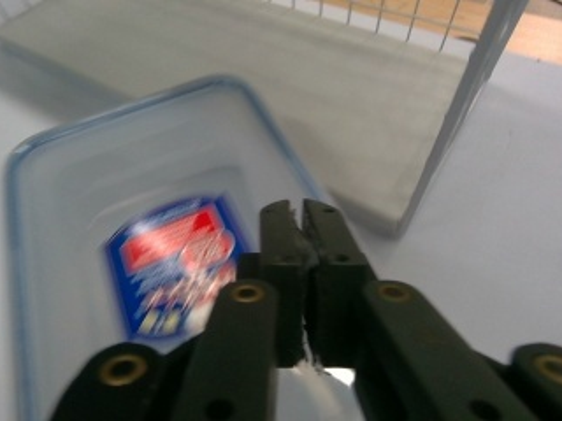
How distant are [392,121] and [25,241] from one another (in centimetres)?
21.2

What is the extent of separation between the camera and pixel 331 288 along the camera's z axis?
7.8 centimetres

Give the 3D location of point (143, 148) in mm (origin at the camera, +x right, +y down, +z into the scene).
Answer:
(-63, -28, 171)

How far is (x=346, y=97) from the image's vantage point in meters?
0.262

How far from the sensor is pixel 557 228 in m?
0.217

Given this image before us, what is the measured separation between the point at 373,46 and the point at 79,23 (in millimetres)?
257

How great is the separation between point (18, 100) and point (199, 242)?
0.263 metres

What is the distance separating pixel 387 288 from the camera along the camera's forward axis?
2.91 inches

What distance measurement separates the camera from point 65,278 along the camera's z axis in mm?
139

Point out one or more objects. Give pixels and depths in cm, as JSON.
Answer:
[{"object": "lid", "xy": [111, 176], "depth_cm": 16.3}]

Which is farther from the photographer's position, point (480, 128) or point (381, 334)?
point (480, 128)

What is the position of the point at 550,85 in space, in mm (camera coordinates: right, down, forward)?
(192, -90, 279)

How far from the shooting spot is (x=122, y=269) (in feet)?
0.447

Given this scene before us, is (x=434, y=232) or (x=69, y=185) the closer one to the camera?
(x=69, y=185)

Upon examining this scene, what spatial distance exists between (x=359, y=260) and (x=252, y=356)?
3.4 centimetres

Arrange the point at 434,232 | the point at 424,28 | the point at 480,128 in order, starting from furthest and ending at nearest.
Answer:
1. the point at 424,28
2. the point at 480,128
3. the point at 434,232

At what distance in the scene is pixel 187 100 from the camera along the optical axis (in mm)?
185

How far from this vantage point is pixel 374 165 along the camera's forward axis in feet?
0.750
